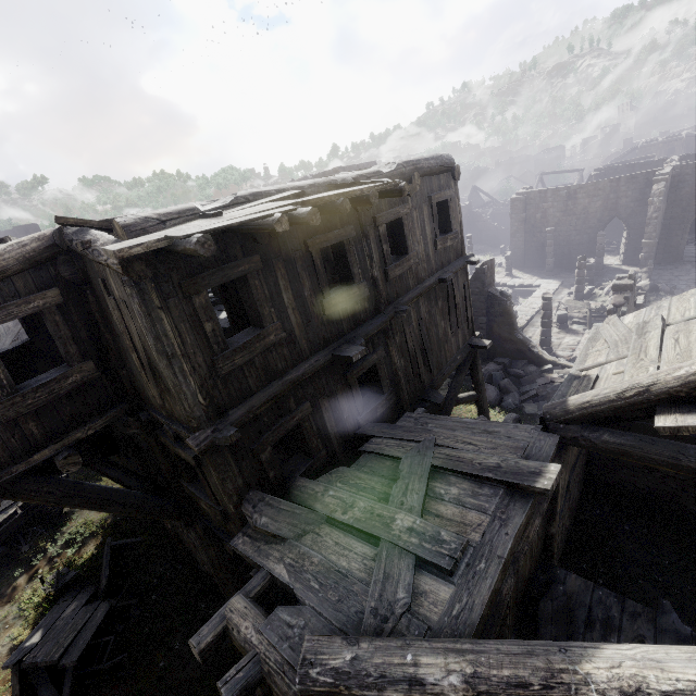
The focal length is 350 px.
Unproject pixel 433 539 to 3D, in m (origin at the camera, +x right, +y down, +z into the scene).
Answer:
(1.00, 2.26, 4.09)

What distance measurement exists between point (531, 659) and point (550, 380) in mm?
14532

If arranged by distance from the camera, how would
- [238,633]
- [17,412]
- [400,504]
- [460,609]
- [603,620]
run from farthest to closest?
[603,620] → [17,412] → [400,504] → [238,633] → [460,609]

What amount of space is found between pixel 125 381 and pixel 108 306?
4.77 feet

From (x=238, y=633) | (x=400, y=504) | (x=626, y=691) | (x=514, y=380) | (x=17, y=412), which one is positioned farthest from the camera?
(x=514, y=380)

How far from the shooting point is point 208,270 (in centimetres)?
497

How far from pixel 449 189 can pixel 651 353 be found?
20.7ft

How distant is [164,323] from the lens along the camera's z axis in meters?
4.54

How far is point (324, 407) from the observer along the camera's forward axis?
6.88m

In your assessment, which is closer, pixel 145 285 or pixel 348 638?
pixel 348 638

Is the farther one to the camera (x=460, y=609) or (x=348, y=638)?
(x=460, y=609)

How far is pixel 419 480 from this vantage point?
203 inches

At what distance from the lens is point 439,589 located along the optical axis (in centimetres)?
362

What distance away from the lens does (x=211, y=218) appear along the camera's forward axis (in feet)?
14.9

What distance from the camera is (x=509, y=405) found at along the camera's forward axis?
590 inches

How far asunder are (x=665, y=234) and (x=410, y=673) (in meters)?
34.8

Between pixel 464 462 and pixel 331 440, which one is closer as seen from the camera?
pixel 464 462

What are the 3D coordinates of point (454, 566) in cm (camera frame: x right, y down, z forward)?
(113, 233, 372)

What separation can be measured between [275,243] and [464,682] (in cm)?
568

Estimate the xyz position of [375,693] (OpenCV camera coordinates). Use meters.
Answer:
(0.22, 2.69, 2.71)

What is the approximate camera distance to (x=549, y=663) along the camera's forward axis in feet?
8.59

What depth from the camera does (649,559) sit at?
28.6 feet

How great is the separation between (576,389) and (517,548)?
321cm
